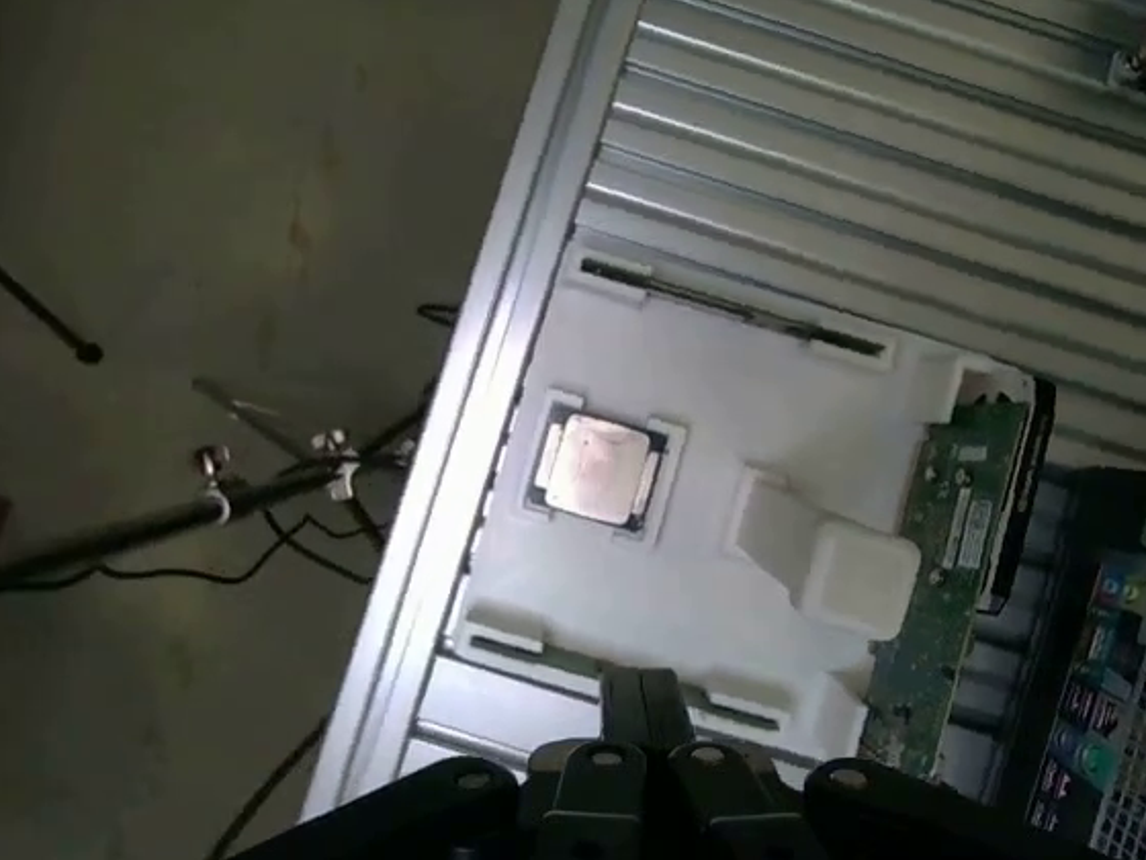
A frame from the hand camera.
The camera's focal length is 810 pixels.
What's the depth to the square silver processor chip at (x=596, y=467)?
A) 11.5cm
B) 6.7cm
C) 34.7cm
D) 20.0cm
C)
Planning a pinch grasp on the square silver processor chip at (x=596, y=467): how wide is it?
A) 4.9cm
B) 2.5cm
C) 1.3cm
A)
